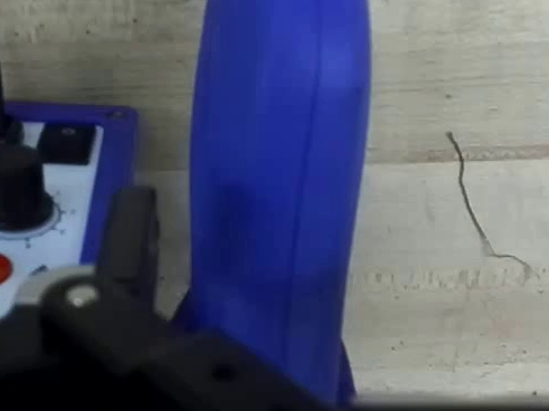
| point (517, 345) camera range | 13.0 inches |
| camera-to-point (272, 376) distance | 3.7 inches |
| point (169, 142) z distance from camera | 10.5 inches |
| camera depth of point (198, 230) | 7.2 inches |
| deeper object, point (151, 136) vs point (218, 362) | point (151, 136) |
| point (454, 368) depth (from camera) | 13.1 inches |
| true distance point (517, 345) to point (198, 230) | 7.5 inches |
